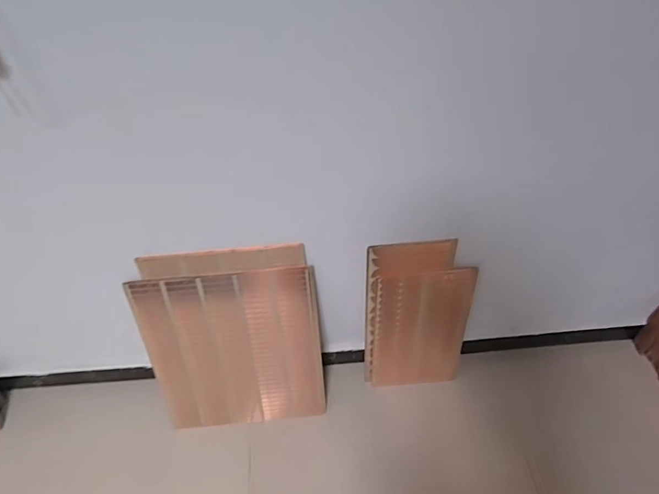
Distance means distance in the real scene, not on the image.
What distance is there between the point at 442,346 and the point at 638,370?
2.251 feet

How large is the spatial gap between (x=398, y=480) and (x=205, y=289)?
2.595 ft

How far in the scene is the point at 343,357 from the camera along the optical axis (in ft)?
4.63

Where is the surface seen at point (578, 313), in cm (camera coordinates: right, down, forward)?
(77.8, 21.0, 135.1)

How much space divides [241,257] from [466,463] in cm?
89.1

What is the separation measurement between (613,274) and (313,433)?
3.333ft

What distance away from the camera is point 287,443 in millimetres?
1300

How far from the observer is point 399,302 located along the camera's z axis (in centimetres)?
117.8

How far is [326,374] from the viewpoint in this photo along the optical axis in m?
1.42

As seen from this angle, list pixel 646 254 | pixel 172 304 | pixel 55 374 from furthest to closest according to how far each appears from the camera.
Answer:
pixel 55 374 → pixel 646 254 → pixel 172 304

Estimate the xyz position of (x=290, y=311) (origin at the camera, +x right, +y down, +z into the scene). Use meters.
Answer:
(-0.109, 0.177, 1.139)

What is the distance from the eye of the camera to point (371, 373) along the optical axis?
1373mm

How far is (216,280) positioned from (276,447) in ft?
1.91

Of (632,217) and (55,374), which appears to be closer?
(632,217)

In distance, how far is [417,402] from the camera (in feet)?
4.46

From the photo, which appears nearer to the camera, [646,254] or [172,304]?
[172,304]

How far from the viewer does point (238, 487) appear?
1.22 m

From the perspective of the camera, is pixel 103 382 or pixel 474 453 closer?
pixel 474 453

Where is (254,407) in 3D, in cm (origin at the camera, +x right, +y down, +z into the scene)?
(-23.5, 49.9, 129.6)

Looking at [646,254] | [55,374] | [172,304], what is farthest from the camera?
[55,374]

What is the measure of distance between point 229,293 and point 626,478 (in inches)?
48.33

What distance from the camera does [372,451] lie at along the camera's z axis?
129.4 cm

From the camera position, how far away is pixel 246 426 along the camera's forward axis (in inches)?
51.40
